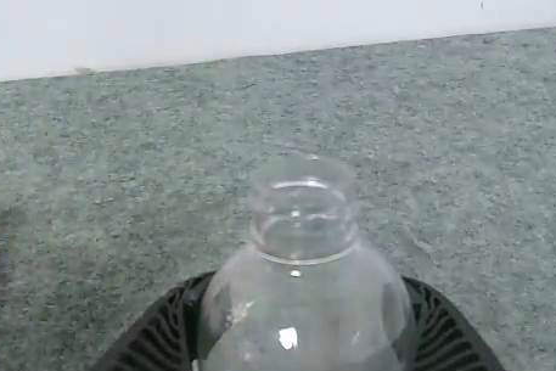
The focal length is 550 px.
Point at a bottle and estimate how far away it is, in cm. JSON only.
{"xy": [304, 332], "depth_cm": 10.6}
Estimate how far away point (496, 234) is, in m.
0.315
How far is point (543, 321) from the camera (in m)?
0.277
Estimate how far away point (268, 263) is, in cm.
11.0
